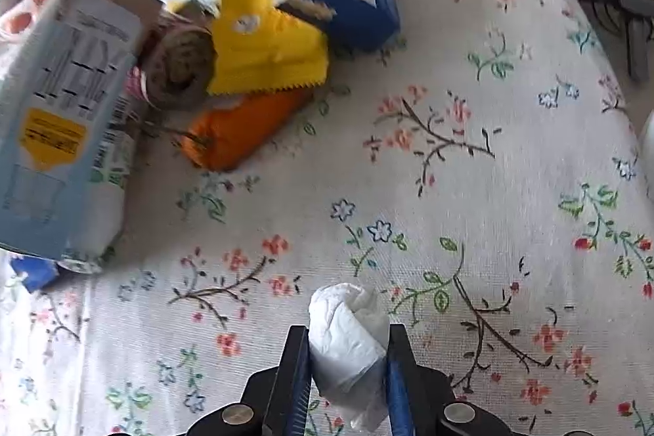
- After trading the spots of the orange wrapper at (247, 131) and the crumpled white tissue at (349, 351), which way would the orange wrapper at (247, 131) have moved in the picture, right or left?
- Right
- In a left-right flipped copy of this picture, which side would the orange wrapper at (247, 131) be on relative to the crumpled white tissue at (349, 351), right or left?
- Right
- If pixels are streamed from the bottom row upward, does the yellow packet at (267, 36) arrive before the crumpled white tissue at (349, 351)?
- No
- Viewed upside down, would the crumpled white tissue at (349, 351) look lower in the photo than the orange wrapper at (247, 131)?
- No
